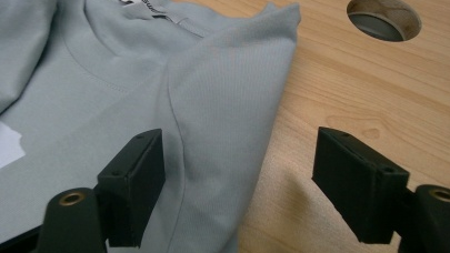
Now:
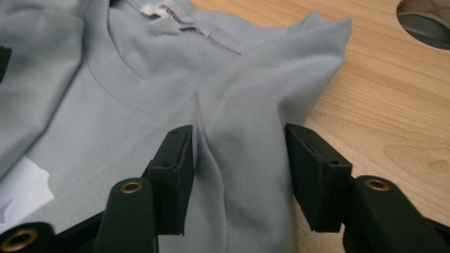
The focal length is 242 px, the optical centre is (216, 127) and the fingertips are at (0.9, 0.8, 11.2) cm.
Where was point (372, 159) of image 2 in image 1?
[315, 126]
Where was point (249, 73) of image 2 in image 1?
[215, 53]
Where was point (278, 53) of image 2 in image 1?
[239, 35]
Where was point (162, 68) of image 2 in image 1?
[134, 47]
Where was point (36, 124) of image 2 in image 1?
[8, 93]
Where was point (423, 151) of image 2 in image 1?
[359, 121]
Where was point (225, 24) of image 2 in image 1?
[194, 14]
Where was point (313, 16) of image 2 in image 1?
[269, 5]
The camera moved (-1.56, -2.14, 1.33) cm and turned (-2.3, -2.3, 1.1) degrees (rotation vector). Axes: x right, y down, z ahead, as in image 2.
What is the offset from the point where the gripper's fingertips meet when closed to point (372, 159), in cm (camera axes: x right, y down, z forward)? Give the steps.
Same point in image 1: (315, 126)
Lens distortion: small
Without the rotation = (315, 126) rotated by (2.3, 2.3, -1.1) degrees = (327, 114)
Parallax in x = 327 - 372 = -45 px
Pixels from centre = 327 - 216 = 111 px
Depth = (focal length · move right - pixels from centre · move ahead) / parallax = (242 · (-1.56) - 111 · 1.33) / (-45) = (-377.52 - 147.63) / (-45) = -525.15 / (-45) = 11.7 cm
Right of the camera = (x - centre x) · depth / focal length = (372 - 216) · 11.7 / 242 = 7.5 cm
Down from the camera = (y - centre y) · depth / focal length = (159 - 127) · 11.7 / 242 = 1.5 cm
From the fingertips = (right, down, depth) - fingertips = (7.5, 1.5, 11.7) - (0.9, 0.8, 11.2) = (6.6, 0.7, 0.5) cm
Between the fingers? no
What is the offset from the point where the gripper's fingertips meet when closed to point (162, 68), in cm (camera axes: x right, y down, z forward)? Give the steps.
Same point in image 1: (134, 47)
Lens distortion: small
Without the rotation = (134, 47) rotated by (2.3, 2.3, -1.1) degrees = (142, 39)
Parallax in y = 39 - 68 = -29 px
Pixels from centre = 39 - 127 = -88 px
Depth = (focal length · move down - pixels from centre · move ahead) / parallax = (242 · (-2.14) - (-88) · 1.33) / (-29) = (-517.88 - (-117.04)) / (-29) = -400.84 / (-29) = 13.8 cm
Right of the camera = (x - centre x) · depth / focal length = (162 - 216) · 13.8 / 242 = -3.1 cm
Down from the camera = (y - centre y) · depth / focal length = (68 - 127) · 13.8 / 242 = -3.4 cm
From the fingertips = (right, down, depth) - fingertips = (-3.1, -3.4, 13.8) - (0.9, 0.8, 11.2) = (-4.0, -4.2, 2.6) cm
Between the fingers? no
